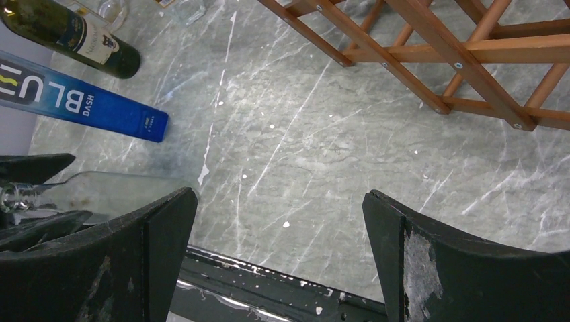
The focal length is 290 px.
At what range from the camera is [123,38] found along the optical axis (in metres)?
0.628

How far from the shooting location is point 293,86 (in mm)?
477

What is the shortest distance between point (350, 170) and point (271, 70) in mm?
216

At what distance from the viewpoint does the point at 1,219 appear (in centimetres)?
28.9

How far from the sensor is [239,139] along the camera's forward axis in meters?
0.498

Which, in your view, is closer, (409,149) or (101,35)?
(409,149)

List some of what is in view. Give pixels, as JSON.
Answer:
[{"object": "reddish-brown wine rack", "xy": [430, 54]}]

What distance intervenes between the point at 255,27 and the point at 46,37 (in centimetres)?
33.1

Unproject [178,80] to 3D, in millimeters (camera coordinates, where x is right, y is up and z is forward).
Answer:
(-216, 153, 561)

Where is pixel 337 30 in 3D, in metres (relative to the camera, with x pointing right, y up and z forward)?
(0.075, 0.206, 0.464)

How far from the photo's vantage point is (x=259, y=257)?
458 mm

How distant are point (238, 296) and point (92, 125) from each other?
342 mm

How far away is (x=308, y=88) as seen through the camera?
0.468 meters

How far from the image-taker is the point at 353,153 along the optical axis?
0.431m

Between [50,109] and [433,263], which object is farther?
[50,109]

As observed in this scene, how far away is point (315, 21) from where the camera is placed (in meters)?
0.479

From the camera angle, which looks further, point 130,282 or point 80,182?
point 80,182

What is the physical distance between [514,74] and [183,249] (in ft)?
1.457
